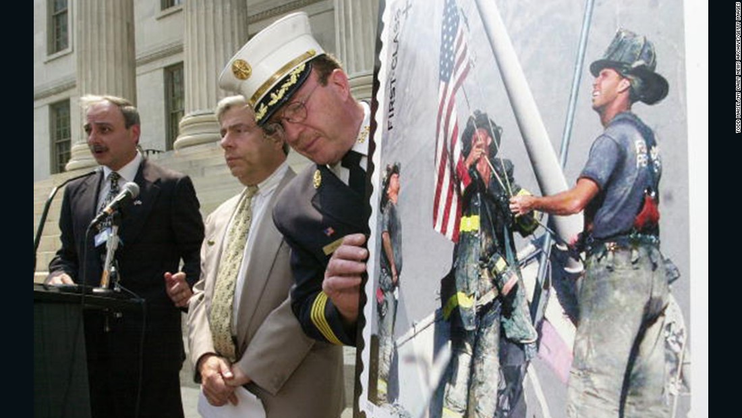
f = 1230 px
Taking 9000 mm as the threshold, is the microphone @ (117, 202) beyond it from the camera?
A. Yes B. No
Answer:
B.
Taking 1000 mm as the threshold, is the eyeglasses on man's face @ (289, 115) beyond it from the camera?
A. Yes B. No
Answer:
A.
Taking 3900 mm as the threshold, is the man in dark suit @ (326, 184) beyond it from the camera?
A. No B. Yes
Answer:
A.
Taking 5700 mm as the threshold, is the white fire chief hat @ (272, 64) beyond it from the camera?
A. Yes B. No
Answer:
B.
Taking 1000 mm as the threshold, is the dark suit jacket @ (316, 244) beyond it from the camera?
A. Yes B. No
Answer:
A.
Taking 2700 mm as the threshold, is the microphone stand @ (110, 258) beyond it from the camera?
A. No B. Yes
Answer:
B.
